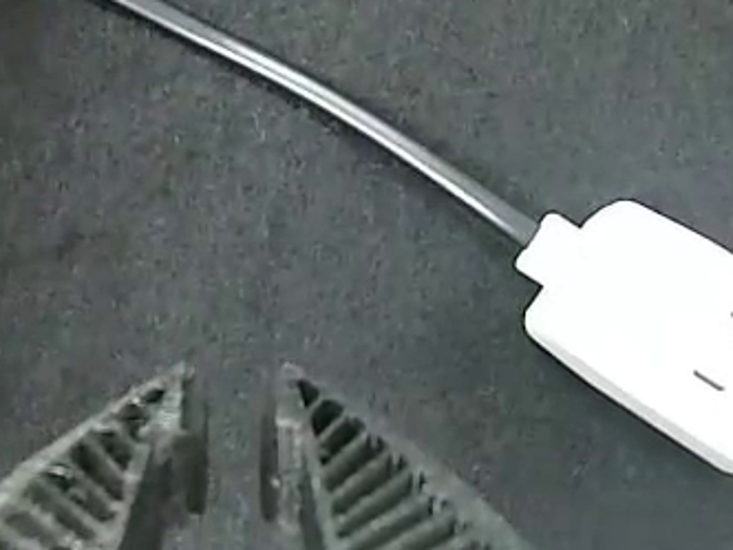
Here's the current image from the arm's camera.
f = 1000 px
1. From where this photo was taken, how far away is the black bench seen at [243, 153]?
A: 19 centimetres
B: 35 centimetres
A
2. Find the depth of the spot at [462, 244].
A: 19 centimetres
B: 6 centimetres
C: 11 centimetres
A
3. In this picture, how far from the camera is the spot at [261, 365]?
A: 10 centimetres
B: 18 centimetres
B
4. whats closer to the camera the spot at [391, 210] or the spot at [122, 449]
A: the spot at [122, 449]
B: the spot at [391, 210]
A
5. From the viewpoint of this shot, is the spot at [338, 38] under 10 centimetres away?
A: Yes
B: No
B
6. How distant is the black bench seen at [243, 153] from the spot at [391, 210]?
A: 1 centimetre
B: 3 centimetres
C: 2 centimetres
B
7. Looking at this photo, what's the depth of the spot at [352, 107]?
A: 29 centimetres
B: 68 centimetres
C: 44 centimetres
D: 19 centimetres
D
